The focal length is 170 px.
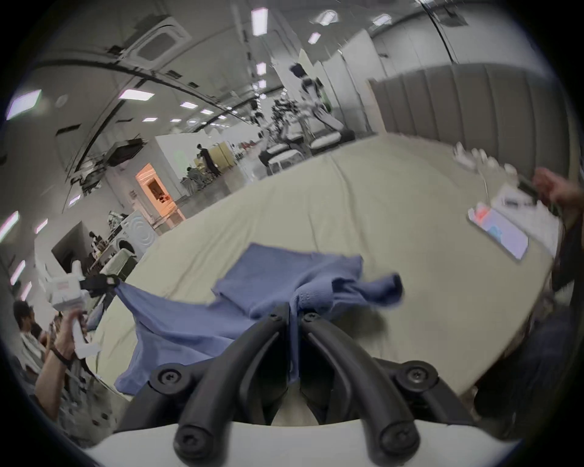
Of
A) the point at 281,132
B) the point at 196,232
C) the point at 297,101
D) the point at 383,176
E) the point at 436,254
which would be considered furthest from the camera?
the point at 281,132

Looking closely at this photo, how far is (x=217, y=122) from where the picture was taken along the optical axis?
6.248 metres

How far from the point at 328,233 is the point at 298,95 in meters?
6.148

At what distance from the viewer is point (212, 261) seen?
0.481m

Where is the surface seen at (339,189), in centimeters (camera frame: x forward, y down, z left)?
(51.9, -13.8, -14.9)

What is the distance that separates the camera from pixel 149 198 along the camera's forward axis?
585.4cm

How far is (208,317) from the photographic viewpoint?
11.25 inches

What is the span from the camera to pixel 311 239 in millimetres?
385

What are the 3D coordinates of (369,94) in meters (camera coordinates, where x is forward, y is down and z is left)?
(2.104, -2.345, -1.303)

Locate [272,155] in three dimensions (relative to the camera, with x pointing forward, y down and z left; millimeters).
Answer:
(3560, -1735, 416)

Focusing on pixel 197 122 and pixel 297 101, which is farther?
pixel 197 122

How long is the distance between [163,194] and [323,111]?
736.2 cm

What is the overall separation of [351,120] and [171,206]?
7610 millimetres

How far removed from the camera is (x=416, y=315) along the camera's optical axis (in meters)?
0.174

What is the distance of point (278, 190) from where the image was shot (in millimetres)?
745

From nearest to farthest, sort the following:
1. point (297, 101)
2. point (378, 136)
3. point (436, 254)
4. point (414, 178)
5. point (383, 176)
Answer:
point (436, 254), point (414, 178), point (383, 176), point (378, 136), point (297, 101)

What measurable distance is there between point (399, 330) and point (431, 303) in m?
0.060

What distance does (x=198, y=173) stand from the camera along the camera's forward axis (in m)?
5.994

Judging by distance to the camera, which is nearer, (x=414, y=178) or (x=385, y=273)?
(x=385, y=273)

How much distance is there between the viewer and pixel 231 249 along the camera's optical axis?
19.21 inches

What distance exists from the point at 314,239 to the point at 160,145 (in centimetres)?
802.0

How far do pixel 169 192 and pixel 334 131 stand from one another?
7.074 m

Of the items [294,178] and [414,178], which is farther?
[294,178]
